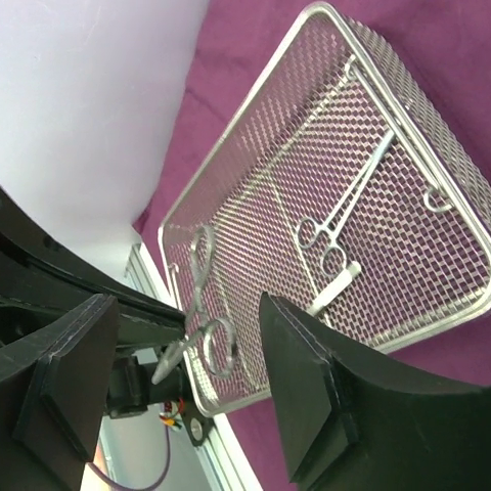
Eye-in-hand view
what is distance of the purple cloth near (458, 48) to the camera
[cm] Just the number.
27.0
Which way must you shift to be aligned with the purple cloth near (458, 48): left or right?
right
